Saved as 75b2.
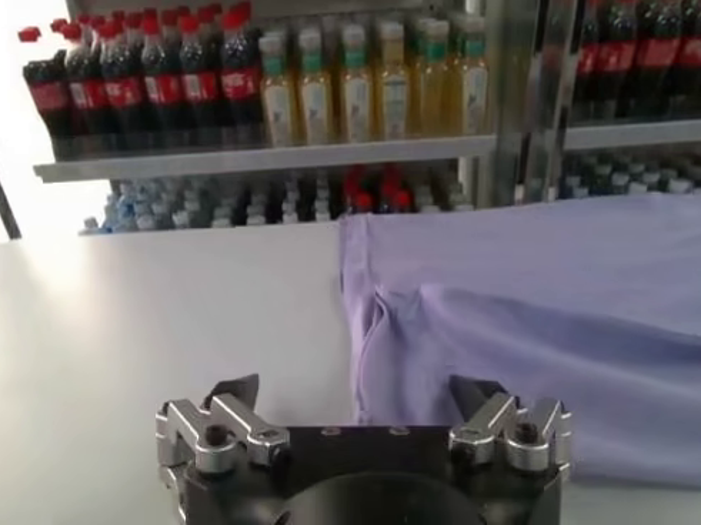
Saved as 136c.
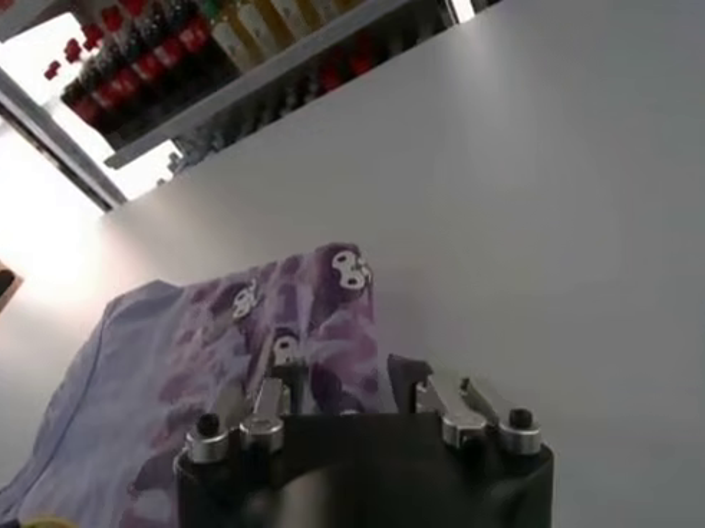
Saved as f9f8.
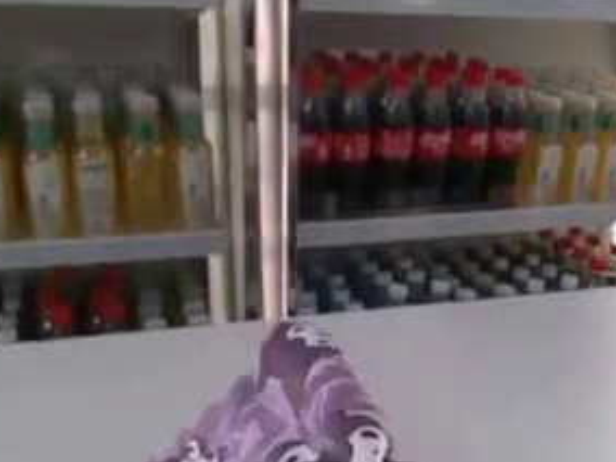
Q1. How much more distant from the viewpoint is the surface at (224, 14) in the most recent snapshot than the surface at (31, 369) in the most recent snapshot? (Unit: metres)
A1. ~0.521 metres

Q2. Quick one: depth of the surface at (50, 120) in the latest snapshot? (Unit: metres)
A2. ~1.035 metres

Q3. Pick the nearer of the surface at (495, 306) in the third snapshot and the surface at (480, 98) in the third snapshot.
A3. the surface at (495, 306) in the third snapshot

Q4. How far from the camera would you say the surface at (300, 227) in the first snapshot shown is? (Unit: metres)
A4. ~0.403 metres

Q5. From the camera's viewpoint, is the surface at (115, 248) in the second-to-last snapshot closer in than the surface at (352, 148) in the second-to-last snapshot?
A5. nope

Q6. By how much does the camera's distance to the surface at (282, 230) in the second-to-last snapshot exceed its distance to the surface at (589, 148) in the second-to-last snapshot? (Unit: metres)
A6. ~0.110 metres

